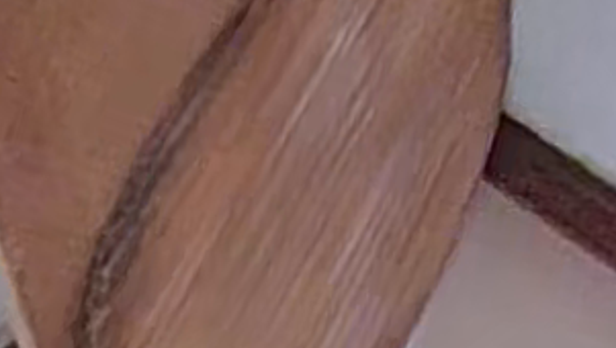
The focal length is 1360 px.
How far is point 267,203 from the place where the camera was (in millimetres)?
993

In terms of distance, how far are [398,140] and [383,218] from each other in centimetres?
7.9

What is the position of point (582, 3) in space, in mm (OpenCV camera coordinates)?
(277, -173, 1377)

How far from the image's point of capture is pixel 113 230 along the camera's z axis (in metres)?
0.867

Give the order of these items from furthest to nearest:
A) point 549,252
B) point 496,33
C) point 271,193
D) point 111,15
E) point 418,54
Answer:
1. point 549,252
2. point 496,33
3. point 418,54
4. point 271,193
5. point 111,15

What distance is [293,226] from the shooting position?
3.421 ft

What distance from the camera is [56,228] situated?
32.26 inches

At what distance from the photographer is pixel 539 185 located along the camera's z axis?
1.435 meters

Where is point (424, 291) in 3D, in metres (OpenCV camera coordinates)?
(0.114, 0.115, 1.323)

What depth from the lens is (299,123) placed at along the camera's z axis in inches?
38.89

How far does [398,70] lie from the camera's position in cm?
108.1

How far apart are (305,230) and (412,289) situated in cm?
27.7

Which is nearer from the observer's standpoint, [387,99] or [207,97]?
[207,97]

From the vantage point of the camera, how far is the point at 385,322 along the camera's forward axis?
128.6 centimetres

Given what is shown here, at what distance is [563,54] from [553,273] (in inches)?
8.88

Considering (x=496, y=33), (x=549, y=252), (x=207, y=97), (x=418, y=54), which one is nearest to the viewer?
(x=207, y=97)

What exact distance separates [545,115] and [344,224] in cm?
40.1

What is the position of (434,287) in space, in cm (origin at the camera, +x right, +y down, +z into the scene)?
(12.5, 11.2, 133.7)

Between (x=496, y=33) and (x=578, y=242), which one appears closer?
(x=496, y=33)

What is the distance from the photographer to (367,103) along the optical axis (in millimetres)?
1064

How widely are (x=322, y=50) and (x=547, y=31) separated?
501 mm

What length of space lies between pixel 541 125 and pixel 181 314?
0.601 m

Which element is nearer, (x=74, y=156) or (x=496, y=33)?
(x=74, y=156)
